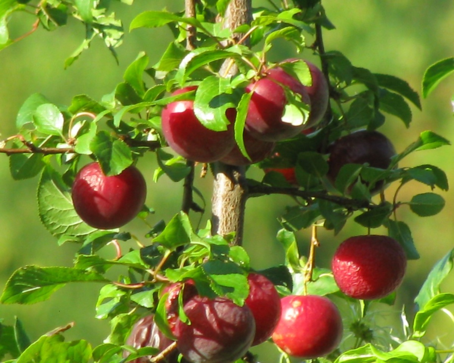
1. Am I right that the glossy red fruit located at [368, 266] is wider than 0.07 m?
No.
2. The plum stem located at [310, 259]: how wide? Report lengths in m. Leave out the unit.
0.004
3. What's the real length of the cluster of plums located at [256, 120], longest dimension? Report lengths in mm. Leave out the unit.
96
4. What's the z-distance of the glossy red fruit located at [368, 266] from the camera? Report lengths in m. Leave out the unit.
0.686
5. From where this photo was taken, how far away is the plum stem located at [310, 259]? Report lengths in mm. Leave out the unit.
725
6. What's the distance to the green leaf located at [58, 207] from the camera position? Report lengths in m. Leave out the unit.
0.708
